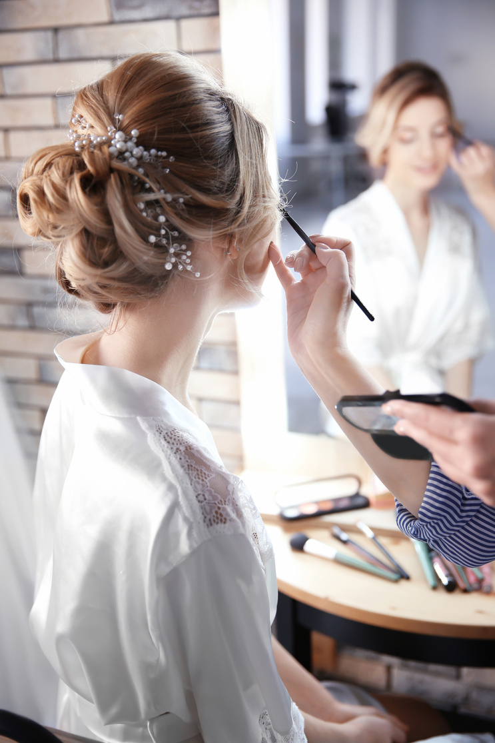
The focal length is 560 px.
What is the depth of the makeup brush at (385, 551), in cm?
120.8
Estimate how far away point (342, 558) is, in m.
1.18
